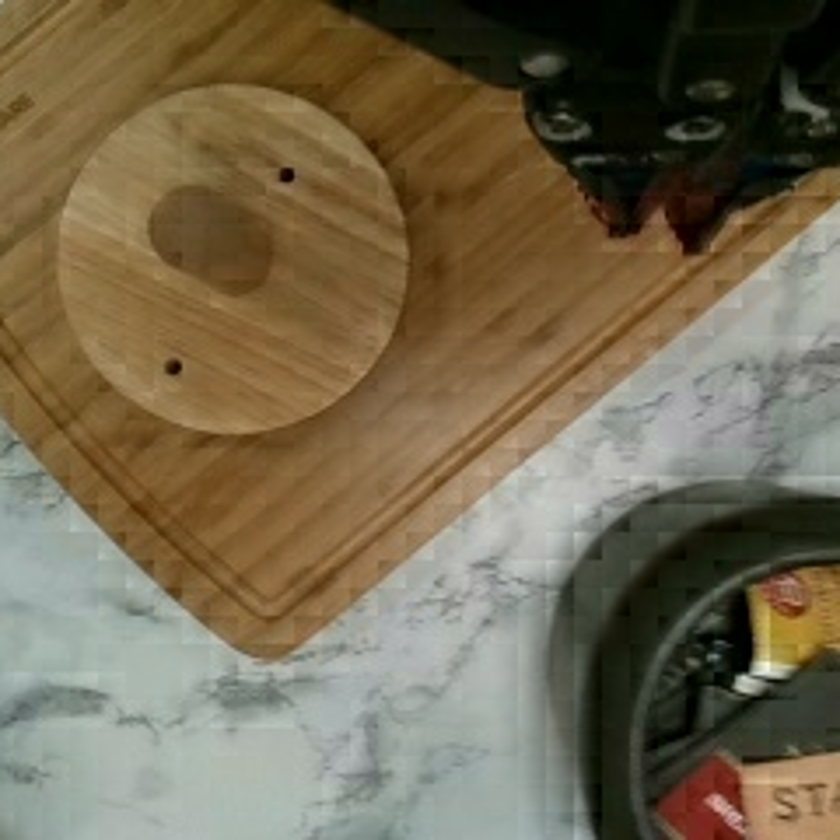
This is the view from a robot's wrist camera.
To hold on to the part of the bamboo cutting board at pixel 271,509 with a single half-width crop, which side should I cut away, right or left?
Right.
If a marble started at the round wooden lid and rolled straight toward the left edge of the photo, would it cross the photo's centre line?
No.
